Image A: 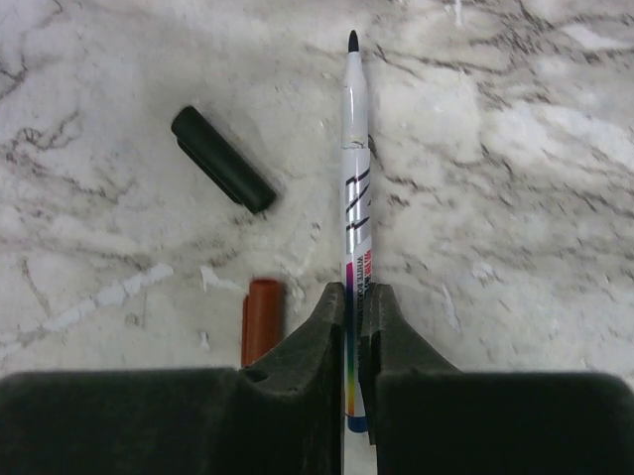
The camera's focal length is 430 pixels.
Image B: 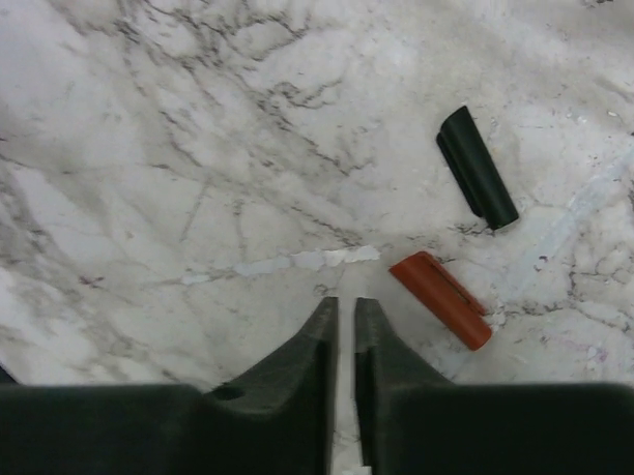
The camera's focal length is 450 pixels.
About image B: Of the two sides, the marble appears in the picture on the left.
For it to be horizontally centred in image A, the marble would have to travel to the left.
